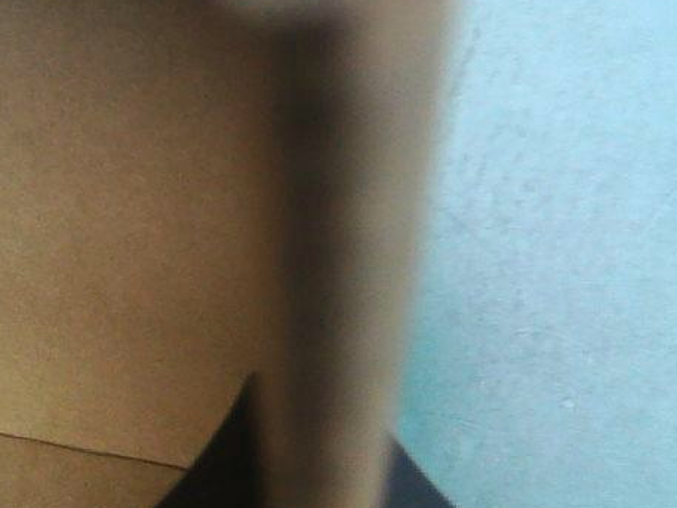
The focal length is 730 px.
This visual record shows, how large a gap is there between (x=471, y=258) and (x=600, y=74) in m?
0.075

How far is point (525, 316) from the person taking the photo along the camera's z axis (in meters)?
0.255

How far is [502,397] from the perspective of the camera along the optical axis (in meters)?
0.256

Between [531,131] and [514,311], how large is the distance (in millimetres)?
62

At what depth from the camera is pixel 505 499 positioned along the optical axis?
0.256 metres

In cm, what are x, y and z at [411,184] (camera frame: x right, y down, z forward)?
(2.5, -2.4, 25.4)

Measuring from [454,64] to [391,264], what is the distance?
0.237 ft

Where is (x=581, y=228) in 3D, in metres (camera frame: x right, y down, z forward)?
(0.082, -0.009, 0.253)

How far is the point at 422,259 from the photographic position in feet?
0.840

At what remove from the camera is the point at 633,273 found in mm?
253

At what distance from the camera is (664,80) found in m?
0.251

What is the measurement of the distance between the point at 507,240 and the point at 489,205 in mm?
14

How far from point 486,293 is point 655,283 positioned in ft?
0.180

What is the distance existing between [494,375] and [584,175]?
0.244 feet

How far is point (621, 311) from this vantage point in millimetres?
253

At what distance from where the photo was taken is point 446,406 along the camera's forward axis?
0.257 m

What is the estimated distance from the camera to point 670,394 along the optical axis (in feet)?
0.831

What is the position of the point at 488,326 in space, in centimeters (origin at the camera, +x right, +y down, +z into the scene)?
(5.1, 2.5, 25.5)
